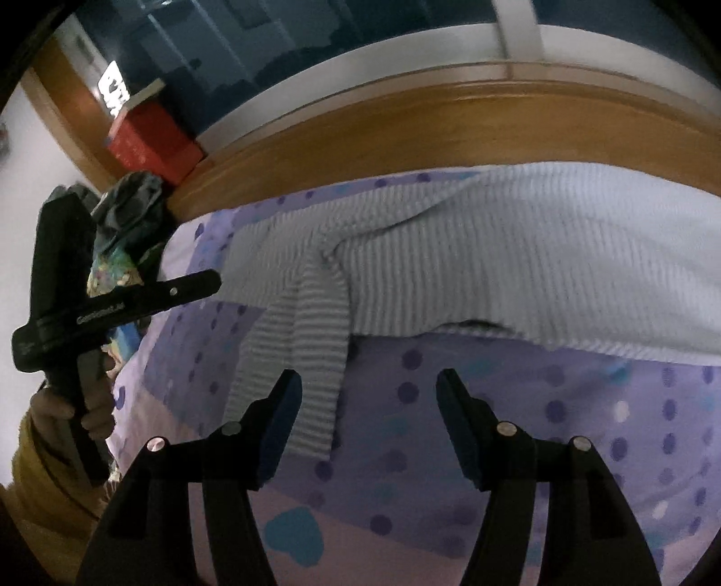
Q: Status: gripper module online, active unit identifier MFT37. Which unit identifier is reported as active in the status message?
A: MFT37
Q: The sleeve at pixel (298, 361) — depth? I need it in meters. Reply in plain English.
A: The z-distance from the camera to the sleeve at pixel (298, 361) is 0.178m.
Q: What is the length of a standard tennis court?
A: A standard tennis court is 23.77 metres (78 feet) long.
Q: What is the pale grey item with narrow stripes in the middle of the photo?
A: A long-sleeved garment
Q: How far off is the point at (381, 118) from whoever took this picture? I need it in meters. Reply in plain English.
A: From the viewpoint of this photo, the point at (381, 118) is 0.178m away.
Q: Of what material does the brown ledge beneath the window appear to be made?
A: The brown ledge appears to be made of wood.
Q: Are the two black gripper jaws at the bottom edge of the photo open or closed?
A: Open
